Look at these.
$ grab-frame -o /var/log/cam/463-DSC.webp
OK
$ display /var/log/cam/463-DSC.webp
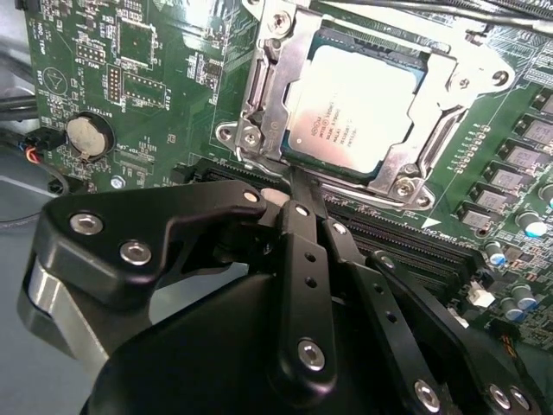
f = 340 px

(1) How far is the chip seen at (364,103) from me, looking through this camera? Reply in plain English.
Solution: The z-distance from the camera to the chip seen at (364,103) is 13.1 centimetres.
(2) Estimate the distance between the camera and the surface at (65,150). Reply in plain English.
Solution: The estimated depth of the surface at (65,150) from the camera is 18.1 centimetres.
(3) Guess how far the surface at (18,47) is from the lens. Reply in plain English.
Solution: The surface at (18,47) has a depth from the camera of 17.2 centimetres.
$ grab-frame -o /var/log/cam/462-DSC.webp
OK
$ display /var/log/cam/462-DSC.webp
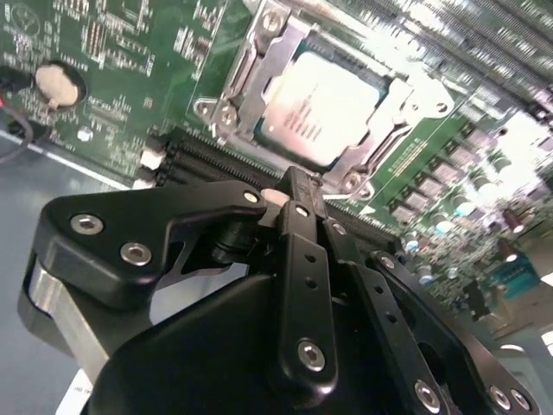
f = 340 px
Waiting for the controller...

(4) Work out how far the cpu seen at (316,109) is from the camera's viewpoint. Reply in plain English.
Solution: The distance from the camera to the cpu seen at (316,109) comes out to 15.3 centimetres.
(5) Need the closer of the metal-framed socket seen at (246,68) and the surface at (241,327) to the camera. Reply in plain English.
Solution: Between the metal-framed socket seen at (246,68) and the surface at (241,327), the one closer to the camera is the surface at (241,327).
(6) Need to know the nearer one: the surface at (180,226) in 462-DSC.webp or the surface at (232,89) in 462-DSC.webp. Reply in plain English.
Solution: The nearer to the camera, of the surface at (180,226) in 462-DSC.webp and the surface at (232,89) in 462-DSC.webp, is the surface at (180,226) in 462-DSC.webp.
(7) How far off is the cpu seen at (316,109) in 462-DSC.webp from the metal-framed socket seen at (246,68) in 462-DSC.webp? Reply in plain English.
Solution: The metal-framed socket seen at (246,68) in 462-DSC.webp and the cpu seen at (316,109) in 462-DSC.webp are 3.5 centimetres apart.
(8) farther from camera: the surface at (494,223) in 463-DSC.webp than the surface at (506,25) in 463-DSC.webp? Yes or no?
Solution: yes
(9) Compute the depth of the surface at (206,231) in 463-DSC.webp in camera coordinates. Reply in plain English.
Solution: The surface at (206,231) in 463-DSC.webp lies at roughly 10.0 centimetres from the camera.
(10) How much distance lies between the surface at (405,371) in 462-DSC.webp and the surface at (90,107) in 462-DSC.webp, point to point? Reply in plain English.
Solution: The direct distance between the surface at (405,371) in 462-DSC.webp and the surface at (90,107) in 462-DSC.webp works out to 18.3 centimetres.
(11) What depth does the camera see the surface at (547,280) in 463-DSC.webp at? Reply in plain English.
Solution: The surface at (547,280) in 463-DSC.webp is at a depth of 16.6 centimetres.
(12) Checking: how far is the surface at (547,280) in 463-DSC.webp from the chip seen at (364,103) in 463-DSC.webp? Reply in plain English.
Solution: The real-world distance between the surface at (547,280) in 463-DSC.webp and the chip seen at (364,103) in 463-DSC.webp is approximately 13.0 centimetres.
